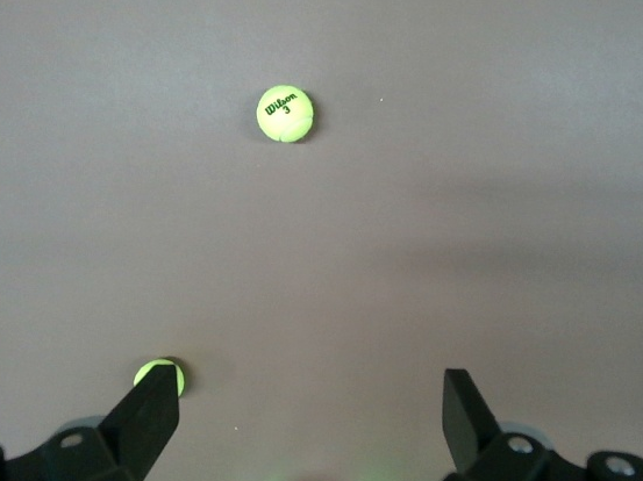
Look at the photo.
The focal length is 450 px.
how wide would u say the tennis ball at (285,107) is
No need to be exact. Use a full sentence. The tennis ball at (285,107) is roughly 7 centimeters across.
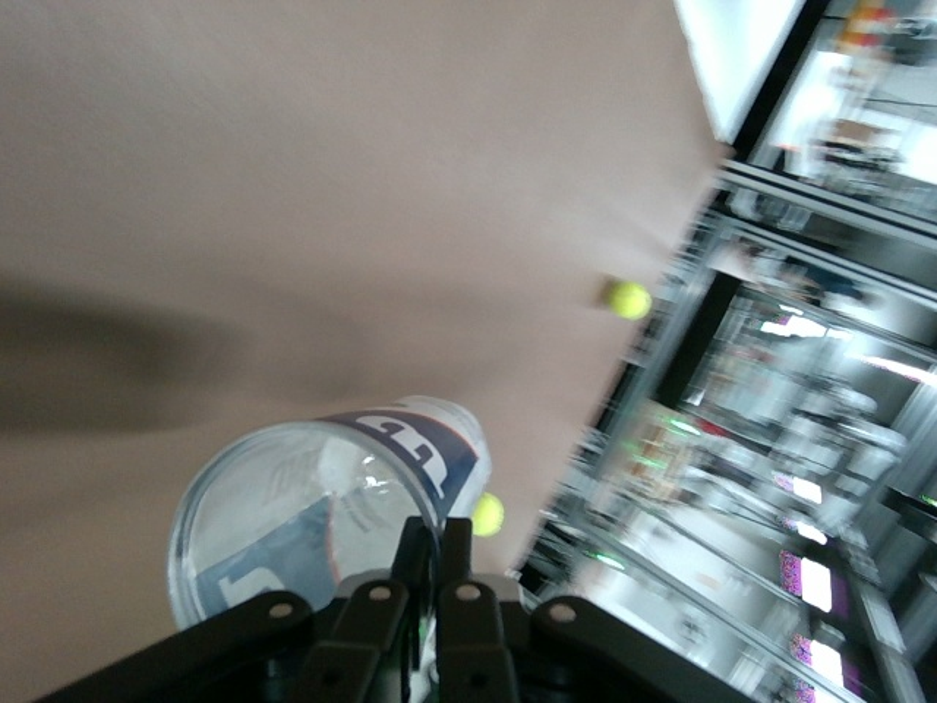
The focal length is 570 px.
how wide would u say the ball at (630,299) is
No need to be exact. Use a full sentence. The ball at (630,299) is roughly 8 centimeters across.
